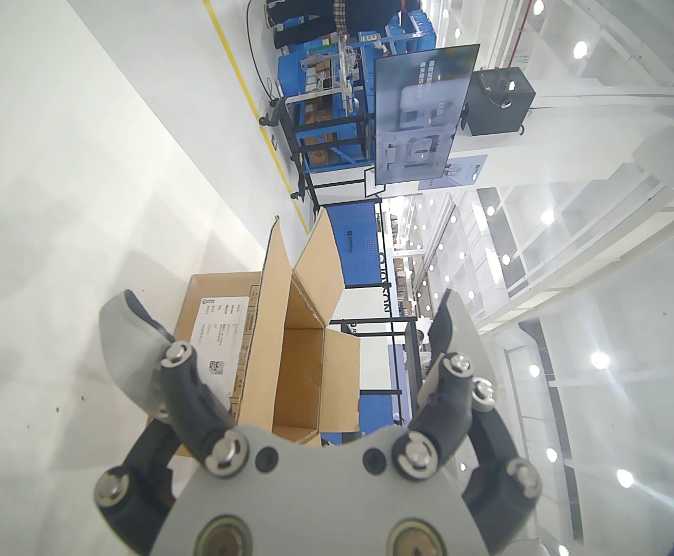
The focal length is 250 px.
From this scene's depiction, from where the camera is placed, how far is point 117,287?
0.267 metres

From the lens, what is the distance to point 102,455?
0.769 feet

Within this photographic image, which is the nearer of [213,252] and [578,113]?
[213,252]

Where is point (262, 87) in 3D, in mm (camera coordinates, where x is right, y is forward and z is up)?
(-555, 2277, 1817)

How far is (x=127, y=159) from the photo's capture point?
0.282 meters

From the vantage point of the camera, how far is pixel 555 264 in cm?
402.0

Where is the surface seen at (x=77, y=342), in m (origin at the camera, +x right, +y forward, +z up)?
(-0.231, 0.224, -0.057)

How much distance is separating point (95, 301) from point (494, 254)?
20.195 ft

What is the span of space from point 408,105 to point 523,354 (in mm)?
5294

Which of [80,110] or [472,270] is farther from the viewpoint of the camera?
[472,270]

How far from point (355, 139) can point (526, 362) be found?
5363mm

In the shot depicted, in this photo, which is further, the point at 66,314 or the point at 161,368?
the point at 66,314

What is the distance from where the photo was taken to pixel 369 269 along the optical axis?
3.617m

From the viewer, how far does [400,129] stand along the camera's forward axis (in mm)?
2439

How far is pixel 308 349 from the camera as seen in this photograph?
583 mm

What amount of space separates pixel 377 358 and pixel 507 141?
3.164 meters

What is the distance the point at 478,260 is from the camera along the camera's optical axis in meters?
5.434

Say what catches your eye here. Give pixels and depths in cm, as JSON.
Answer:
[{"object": "white label", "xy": [221, 331], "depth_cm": 32.9}]
